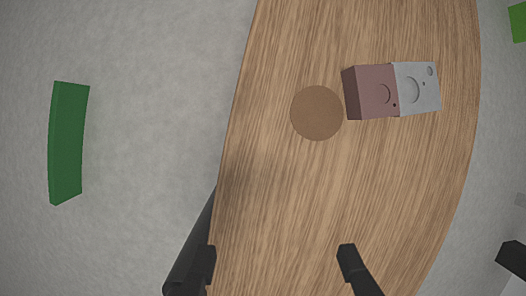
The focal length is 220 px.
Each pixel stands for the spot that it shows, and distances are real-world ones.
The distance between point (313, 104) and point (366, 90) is 3.3 inches.
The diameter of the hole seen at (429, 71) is 0.7 inches.
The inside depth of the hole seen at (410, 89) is 0.2 inches.
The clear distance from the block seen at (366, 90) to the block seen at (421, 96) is 0.4 inches.
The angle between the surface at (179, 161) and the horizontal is 0 deg.
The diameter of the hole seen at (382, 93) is 1.2 inches.
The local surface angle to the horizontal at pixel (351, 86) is 90 deg.
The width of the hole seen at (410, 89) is 1.7 inches.
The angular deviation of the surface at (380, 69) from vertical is 90 deg.
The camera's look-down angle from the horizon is 82 deg.
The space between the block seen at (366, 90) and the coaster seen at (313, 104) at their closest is 0.2 inches.
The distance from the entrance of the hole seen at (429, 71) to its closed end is 0.2 inches.
